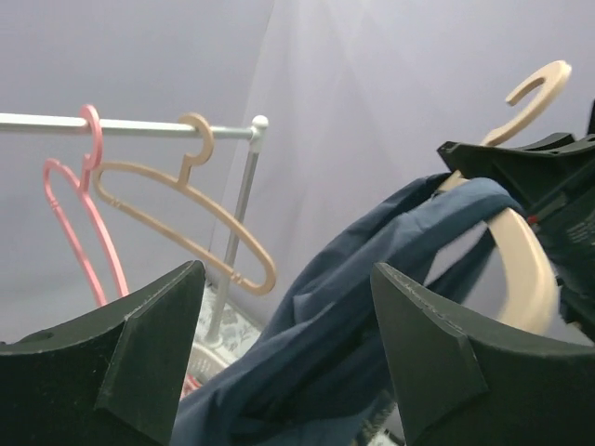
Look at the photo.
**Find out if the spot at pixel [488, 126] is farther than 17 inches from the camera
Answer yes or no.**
yes

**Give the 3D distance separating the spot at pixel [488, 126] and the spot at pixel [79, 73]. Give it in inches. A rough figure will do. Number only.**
29

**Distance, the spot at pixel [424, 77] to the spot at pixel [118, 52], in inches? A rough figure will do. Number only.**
23

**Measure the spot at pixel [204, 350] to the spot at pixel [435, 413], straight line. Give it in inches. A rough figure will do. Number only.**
30

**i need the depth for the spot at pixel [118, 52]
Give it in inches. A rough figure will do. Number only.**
26

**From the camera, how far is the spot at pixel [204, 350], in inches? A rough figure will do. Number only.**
31

